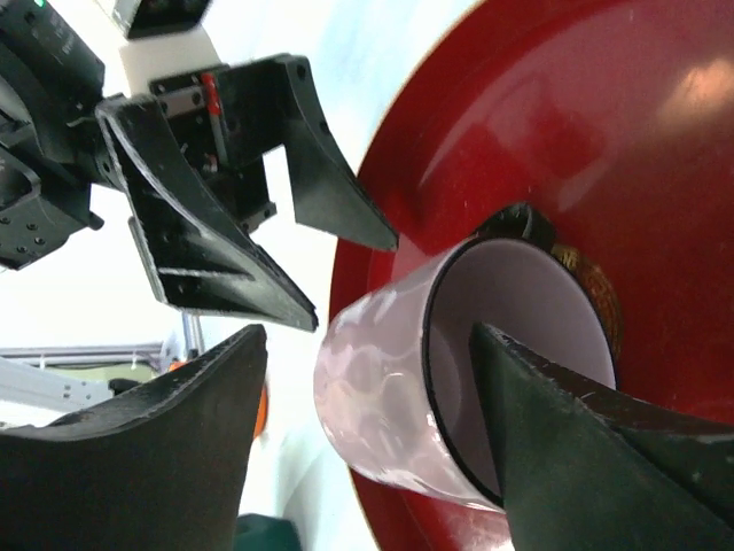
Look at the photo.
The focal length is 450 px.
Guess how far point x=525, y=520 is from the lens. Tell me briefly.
0.074 meters or so.
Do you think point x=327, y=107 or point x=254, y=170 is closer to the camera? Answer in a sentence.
Point x=254, y=170 is nearer.
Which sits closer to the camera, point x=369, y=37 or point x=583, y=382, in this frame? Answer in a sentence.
Point x=583, y=382 is closer.
